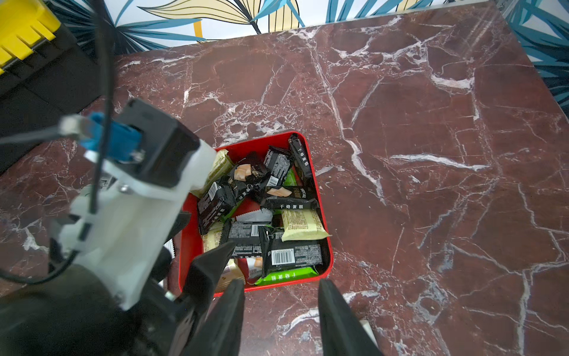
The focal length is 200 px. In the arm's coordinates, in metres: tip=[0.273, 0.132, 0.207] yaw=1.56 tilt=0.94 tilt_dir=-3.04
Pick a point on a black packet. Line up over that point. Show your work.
Black packet: at (303, 199)
Going straight down, the gripper lands at: (302, 285)
Offset right in the picture ≈ 0.008 m
Offset up in the picture ≈ 0.089 m
Picture right, in the arm's axes = (cos(yaw), sin(yaw)) = (cos(1.56), sin(1.56)) = (0.011, 1.000)
Picture up, in the arm's axes = (-sin(yaw), cos(yaw)) = (-1.000, 0.011)
Move = offset right × picture right + offset up × picture up = 0.008 × (0.011, 1.000) + 0.089 × (-1.000, 0.011) = (-0.089, 0.009) m
New position = tip + move = (0.273, 0.132) + (-0.089, 0.009) = (0.184, 0.141) m
Distance to move = √((-0.089)² + 0.009²) = 0.089 m
Lined up before the move (within 0.02 m)? 0.089 ≥ 0.02, so no
